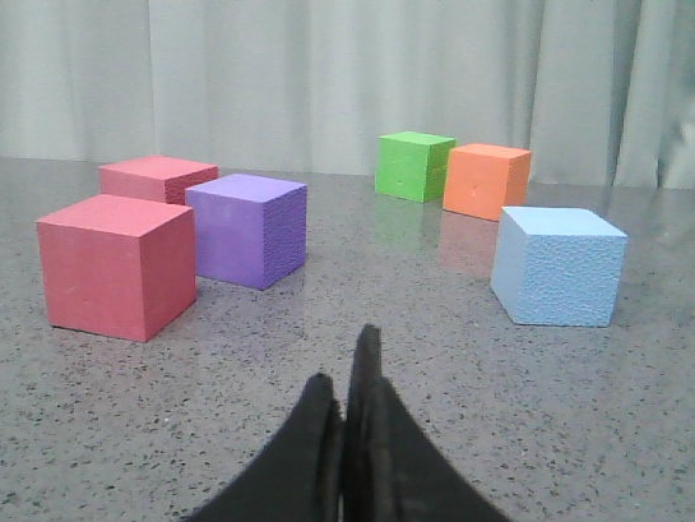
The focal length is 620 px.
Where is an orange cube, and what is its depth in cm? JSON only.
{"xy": [489, 175], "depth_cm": 58.4}
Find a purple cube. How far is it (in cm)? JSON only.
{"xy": [250, 217], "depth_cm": 39.8}
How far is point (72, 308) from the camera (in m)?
0.344
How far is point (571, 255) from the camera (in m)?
0.368
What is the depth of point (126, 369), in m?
0.315
